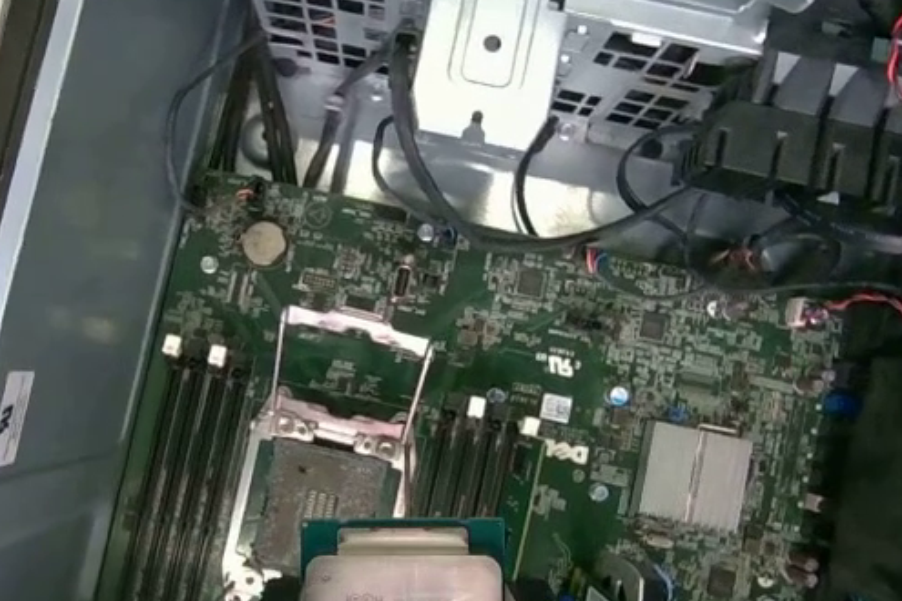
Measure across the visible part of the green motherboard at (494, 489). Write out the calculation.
Actual span ≈ 30.1 cm
Edges: (139, 416), (795, 551)
Apparent span = √((795 − 139)² + (551 − 416)²) = 670 px
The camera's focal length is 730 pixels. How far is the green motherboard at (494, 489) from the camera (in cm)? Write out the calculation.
Distance = focal length × actual span / apparent span = 730 × 30.1 / 670 = 32.8 cm
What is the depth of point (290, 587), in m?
0.151
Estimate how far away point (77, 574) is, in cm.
31.5
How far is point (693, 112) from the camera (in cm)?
31.0
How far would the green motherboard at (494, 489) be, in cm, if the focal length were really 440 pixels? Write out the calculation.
Distance = focal length × actual span / apparent span = 440 × 30.1 / 670 = 19.8 cm
